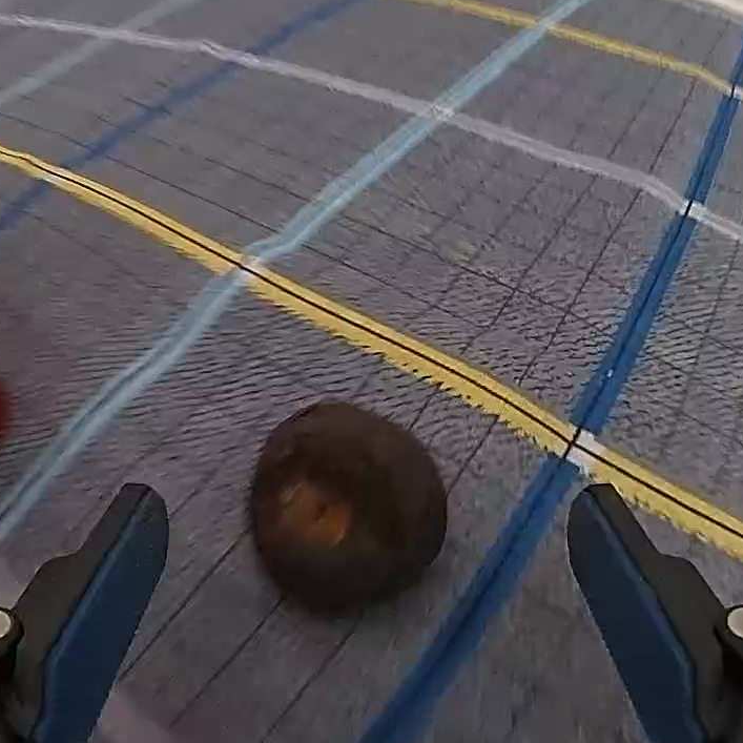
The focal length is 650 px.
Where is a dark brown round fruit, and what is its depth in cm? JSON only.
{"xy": [348, 504], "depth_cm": 11.3}
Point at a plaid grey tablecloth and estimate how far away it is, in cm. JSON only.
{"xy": [687, 261], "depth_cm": 18.3}
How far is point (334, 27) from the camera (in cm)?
30.1
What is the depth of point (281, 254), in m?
0.191
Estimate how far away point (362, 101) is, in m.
0.249
